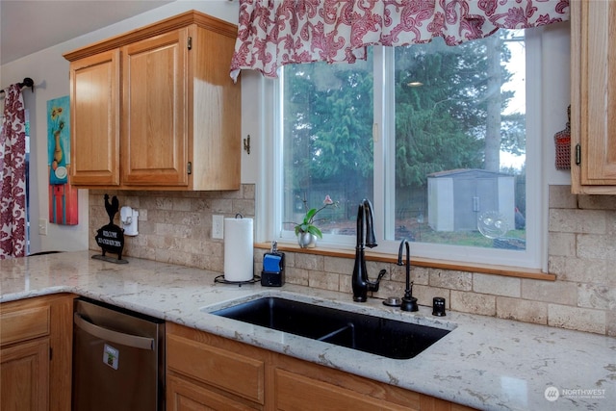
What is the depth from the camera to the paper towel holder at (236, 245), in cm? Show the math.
Edge pixels: (239, 213), (231, 283)
True span parallel to the image plane ≈ 33.1 cm
Apparent span = √((239 − 231)² + (283 − 213)²) = 70 px
Focal length ≈ 440 px
Depth = focal length × true span ÷ apparent span = 440 × 33.1 ÷ 70 = 208.1 cm
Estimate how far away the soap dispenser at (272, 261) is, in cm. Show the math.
Edge pixels: (274, 241), (272, 287)
True span parallel to the image plane ≈ 20.6 cm
Apparent span = √((274 − 272)² + (287 − 241)²) = 46 px
Depth = focal length × true span ÷ apparent span = 440 × 20.6 ÷ 46 = 197.0 cm
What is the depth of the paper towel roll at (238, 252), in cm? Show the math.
Edge pixels: (238, 215), (238, 282)
True span parallel to the image plane ≈ 30.7 cm
Apparent span = 282 − 215 = 67 px
Depth = focal length × true span ÷ apparent span = 440 × 30.7 ÷ 67 = 201.6 cm
